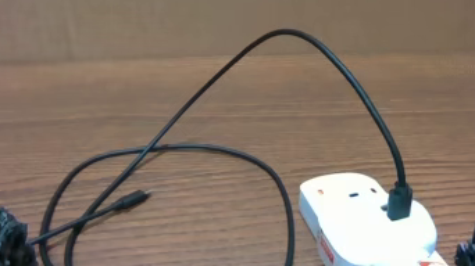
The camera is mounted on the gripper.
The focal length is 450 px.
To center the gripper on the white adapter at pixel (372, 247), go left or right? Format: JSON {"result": "right"}
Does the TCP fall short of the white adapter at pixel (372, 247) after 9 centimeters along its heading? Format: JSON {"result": true}
